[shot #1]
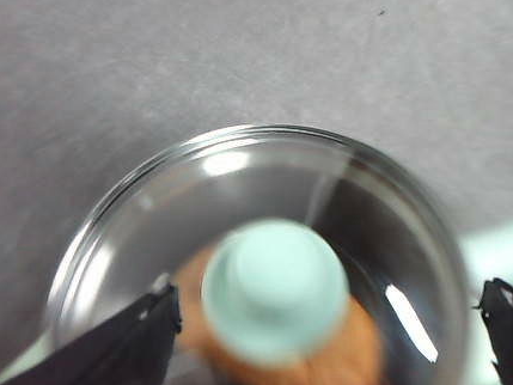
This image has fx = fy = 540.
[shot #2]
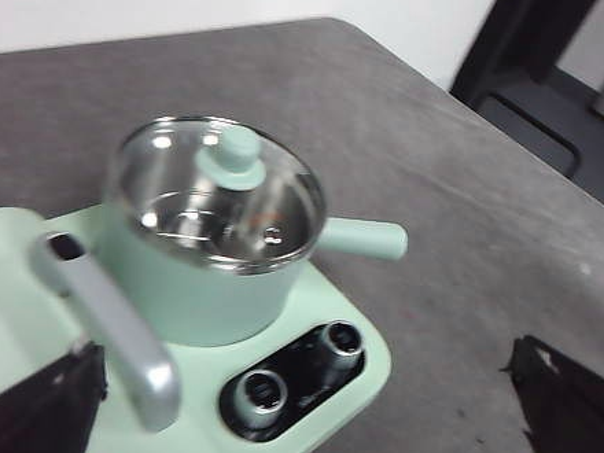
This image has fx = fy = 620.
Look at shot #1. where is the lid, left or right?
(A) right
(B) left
A
